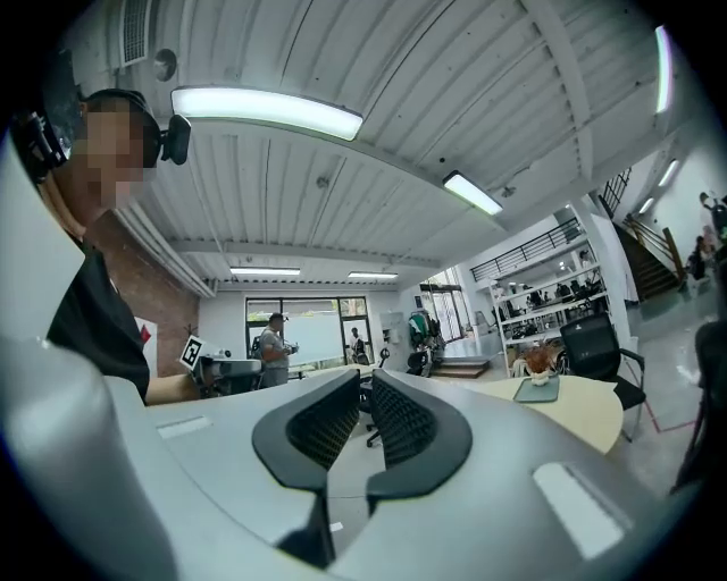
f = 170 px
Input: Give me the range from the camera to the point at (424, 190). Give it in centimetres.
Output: Approximately 194.6 cm
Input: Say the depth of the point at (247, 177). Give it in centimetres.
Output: Approximately 134.8 cm
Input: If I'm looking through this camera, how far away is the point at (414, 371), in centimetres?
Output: Approximately 151.6 cm
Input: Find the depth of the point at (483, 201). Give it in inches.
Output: Approximately 66.0 in
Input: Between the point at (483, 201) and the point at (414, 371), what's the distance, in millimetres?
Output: Approximately 2069 mm
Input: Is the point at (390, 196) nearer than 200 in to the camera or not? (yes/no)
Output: Yes
